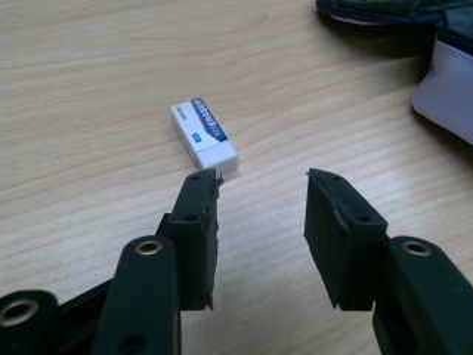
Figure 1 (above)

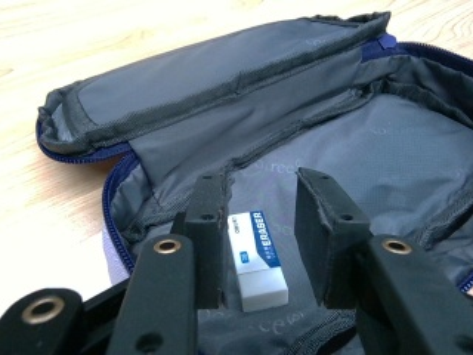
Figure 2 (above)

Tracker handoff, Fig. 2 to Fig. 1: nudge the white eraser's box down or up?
up
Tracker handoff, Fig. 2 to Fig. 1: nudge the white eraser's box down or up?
up
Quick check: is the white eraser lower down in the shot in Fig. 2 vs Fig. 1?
yes
